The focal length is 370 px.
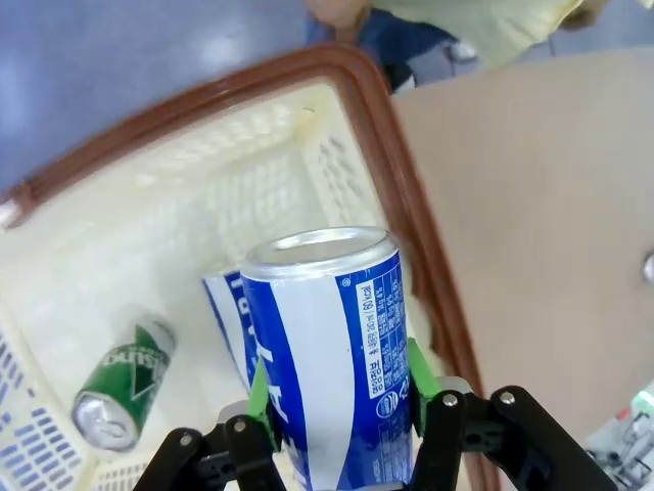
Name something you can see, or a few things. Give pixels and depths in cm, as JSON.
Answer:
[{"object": "blue can", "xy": [327, 349], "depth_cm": 9.8}, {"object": "green can", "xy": [124, 384], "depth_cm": 21.2}]

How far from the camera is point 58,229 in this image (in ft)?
0.895

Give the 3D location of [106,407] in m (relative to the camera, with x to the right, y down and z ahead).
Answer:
(-0.144, 0.090, 0.191)

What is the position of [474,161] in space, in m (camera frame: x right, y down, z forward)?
(0.141, -0.104, 0.341)

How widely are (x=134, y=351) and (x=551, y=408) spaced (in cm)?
52.3

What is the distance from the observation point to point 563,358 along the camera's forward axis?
16.67 inches

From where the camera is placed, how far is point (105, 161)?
4.27 inches

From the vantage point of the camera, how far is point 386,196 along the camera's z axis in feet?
0.417

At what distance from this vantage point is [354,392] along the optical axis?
101mm

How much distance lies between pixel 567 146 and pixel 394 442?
16.19 inches

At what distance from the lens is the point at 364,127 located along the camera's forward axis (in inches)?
4.76

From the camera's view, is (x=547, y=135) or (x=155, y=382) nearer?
(x=155, y=382)

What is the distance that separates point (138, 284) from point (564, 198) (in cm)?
46.8

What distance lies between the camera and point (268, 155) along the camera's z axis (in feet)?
1.022

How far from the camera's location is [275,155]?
0.313 meters

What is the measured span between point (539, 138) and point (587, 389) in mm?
380

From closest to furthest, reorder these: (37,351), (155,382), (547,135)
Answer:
(155,382) → (37,351) → (547,135)

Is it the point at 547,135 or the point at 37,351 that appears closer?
the point at 37,351
